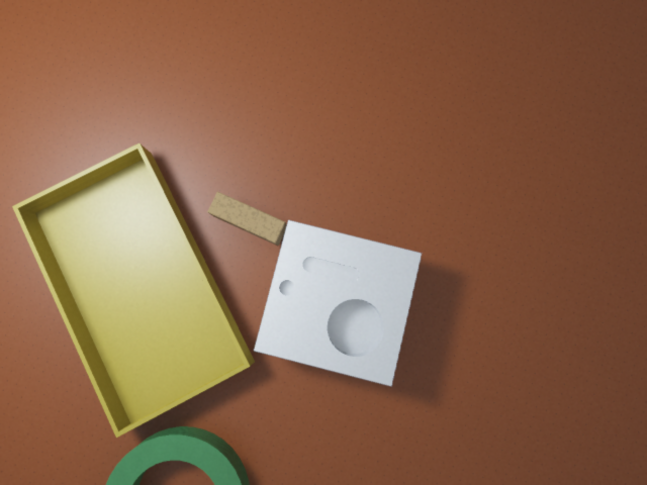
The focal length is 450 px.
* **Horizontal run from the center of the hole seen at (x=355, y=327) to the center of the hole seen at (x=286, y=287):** 6.1 centimeters
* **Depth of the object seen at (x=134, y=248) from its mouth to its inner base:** 2.3 centimeters
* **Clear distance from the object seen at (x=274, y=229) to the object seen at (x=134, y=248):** 2.5 centimeters
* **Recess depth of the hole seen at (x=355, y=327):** 1.8 centimeters
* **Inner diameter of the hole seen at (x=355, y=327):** 4.4 centimeters
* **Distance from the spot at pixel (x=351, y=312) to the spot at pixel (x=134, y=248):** 20.0 centimeters
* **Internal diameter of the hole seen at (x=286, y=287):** 1.2 centimeters
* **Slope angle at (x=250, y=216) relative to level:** 0°
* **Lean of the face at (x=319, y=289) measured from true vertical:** 90°
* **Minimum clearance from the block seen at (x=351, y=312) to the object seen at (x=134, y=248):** 1.2 centimeters
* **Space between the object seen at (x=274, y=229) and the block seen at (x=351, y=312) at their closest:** 0.5 centimeters
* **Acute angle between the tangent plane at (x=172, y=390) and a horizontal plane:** 0°
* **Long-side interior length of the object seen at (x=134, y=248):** 20.5 centimeters
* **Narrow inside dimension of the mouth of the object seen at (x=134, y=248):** 11.2 centimeters
